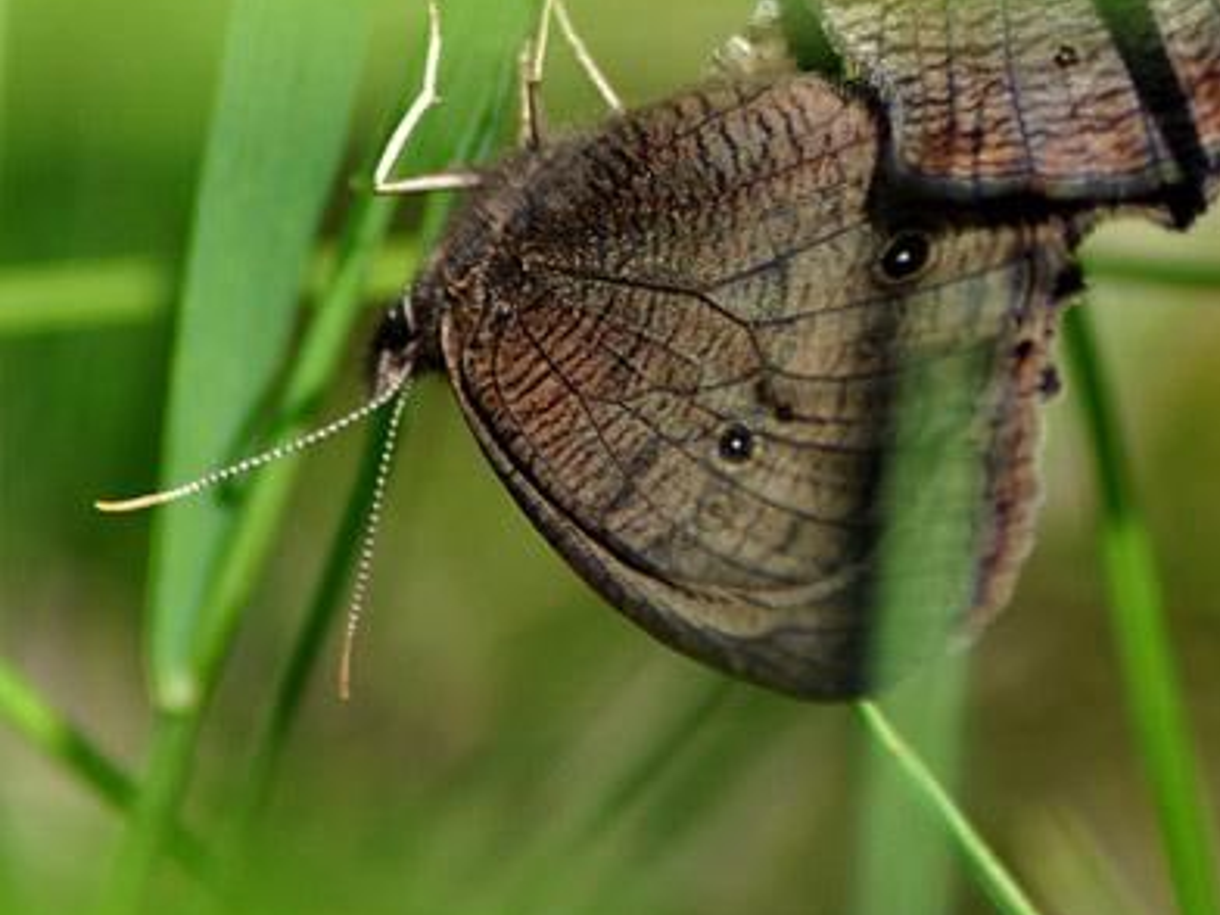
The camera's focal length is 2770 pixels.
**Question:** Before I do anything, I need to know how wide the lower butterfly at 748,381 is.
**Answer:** approx. 2.1 centimeters

